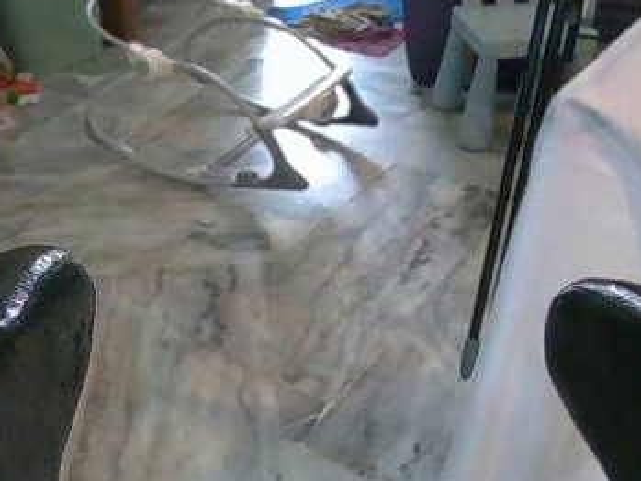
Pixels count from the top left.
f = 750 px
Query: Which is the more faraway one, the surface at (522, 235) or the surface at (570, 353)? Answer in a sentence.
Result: Comparing how far the surface at (522, 235) and the surface at (570, 353) are from the camera, the farther is the surface at (522, 235).
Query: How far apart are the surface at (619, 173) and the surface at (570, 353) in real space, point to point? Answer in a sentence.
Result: Measured in 3D, the distance from the surface at (619, 173) to the surface at (570, 353) is 16.9 inches.
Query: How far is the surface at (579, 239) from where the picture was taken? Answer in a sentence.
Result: The surface at (579, 239) has a depth from the camera of 19.9 inches.
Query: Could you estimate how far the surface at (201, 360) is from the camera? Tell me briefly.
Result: The surface at (201, 360) sits 46.6 inches from the camera.
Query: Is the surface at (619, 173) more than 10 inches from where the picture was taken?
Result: Yes.
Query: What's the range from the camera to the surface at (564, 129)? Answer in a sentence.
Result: Relative to the camera, the surface at (564, 129) sits at a depth of 18.1 inches.
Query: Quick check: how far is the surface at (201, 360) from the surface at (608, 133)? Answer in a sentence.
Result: From the surface at (201, 360) to the surface at (608, 133) it is 33.1 inches.
